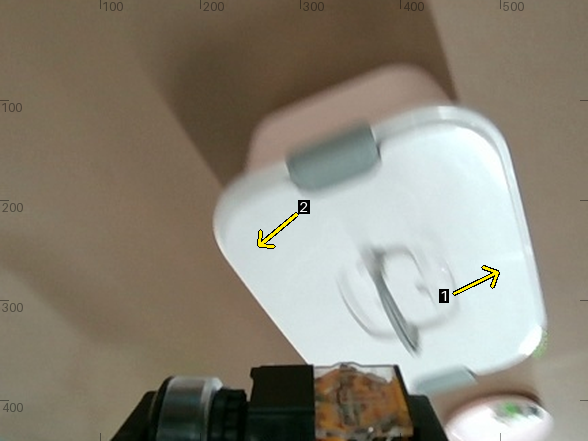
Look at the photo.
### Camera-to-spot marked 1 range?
45.8cm.

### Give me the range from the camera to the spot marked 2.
43.0cm.

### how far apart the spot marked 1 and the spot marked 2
21.2cm.

